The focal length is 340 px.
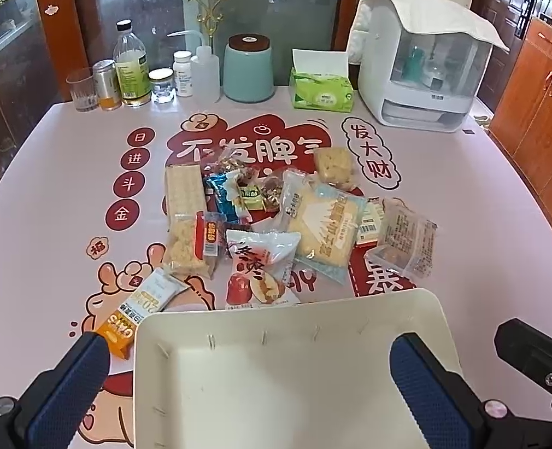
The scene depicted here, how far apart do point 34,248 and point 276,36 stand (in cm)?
66.7

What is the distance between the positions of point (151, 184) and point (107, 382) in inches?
12.49

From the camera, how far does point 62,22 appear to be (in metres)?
0.535

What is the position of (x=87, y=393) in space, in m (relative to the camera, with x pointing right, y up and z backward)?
(-0.056, -0.051, -0.081)

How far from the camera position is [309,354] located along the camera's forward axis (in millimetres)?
362

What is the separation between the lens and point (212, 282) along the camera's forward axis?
41.6cm

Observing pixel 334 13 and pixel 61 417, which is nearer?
pixel 61 417

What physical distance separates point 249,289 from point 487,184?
0.555 meters

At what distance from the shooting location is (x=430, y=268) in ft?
1.384

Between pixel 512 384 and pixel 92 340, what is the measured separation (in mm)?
509

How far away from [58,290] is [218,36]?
2.049 ft

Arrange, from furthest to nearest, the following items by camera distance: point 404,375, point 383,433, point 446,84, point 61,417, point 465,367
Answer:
point 446,84 → point 465,367 → point 383,433 → point 404,375 → point 61,417

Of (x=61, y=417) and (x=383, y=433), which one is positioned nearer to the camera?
(x=61, y=417)

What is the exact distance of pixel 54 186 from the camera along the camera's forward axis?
0.498m

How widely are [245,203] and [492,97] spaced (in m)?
3.147

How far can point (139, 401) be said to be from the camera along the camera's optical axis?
0.243 m

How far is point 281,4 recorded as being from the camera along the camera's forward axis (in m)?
0.638

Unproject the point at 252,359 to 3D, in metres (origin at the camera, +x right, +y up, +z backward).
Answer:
(-0.025, -0.150, -0.353)

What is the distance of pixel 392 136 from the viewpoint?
66.4cm

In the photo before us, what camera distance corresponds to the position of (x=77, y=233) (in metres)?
0.442

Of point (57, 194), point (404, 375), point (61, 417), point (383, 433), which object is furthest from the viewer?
point (57, 194)

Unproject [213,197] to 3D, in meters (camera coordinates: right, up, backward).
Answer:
(-0.091, 0.040, -0.491)
